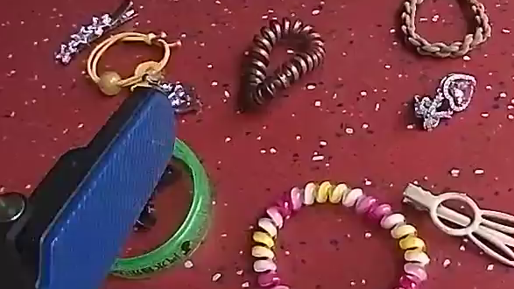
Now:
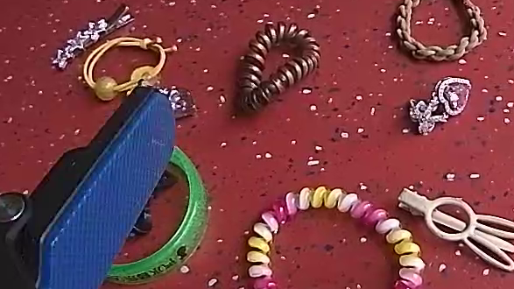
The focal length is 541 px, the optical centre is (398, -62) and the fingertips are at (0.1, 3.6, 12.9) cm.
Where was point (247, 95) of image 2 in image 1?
[251, 90]
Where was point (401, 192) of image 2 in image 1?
[406, 187]
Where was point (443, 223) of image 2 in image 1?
[447, 219]
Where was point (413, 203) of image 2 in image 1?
[418, 198]
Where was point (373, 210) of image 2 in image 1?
[378, 205]
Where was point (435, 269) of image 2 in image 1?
[440, 264]
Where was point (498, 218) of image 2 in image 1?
[503, 213]
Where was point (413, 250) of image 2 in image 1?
[418, 245]
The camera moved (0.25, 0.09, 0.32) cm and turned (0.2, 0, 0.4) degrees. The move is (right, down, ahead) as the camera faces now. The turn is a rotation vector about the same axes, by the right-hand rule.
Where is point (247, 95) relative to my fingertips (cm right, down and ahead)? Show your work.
Match in image 1: (251, 90)
Lens distortion: too large to triangulate
Depth ≈ 25.0 cm
Right of the camera ≈ -7.4 cm
Down from the camera ≈ 7.7 cm
Offset = (right, down, depth) - fingertips = (-7.4, 7.7, 25.0) - (0.1, 3.6, 12.9) = (-7.5, 4.1, 12.1) cm
If I closed now, would that point be between the fingertips? no
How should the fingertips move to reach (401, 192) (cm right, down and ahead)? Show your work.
Match in image 1: (406, 187)
Lens distortion: too large to triangulate
Depth ≈ 21.2 cm
Right of the camera ≈ 0.1 cm
Down from the camera ≈ 10.8 cm
Offset = (right, down, depth) - fingertips = (0.1, 10.8, 21.2) - (0.1, 3.6, 12.9) = (0.0, 7.2, 8.3) cm
If I closed now, would that point be between the fingertips? no
